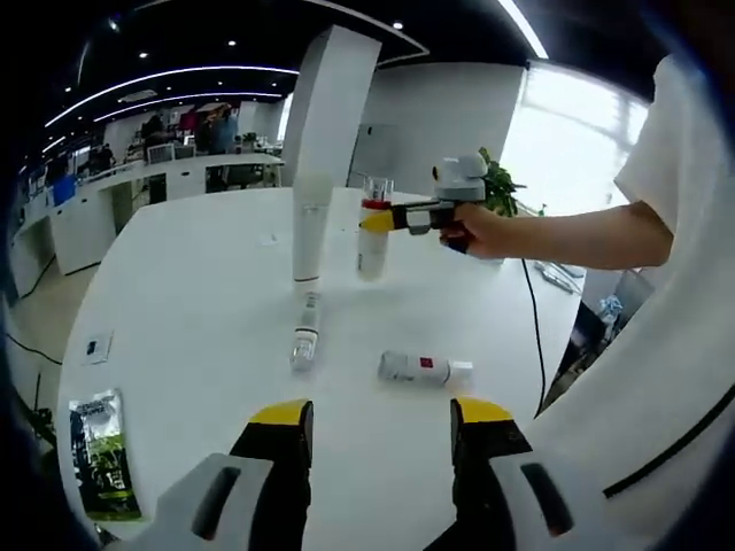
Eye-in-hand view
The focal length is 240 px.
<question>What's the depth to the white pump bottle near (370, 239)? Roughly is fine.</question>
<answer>35 cm.</answer>
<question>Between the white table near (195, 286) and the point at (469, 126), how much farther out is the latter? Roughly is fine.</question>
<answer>176 cm.</answer>
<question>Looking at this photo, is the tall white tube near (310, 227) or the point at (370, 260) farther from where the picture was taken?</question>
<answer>The point at (370, 260).</answer>
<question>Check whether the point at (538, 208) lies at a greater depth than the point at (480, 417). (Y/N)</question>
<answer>Y.</answer>
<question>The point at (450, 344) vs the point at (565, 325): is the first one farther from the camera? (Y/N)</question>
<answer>N.</answer>
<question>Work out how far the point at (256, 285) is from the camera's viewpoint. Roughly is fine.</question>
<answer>37 cm.</answer>
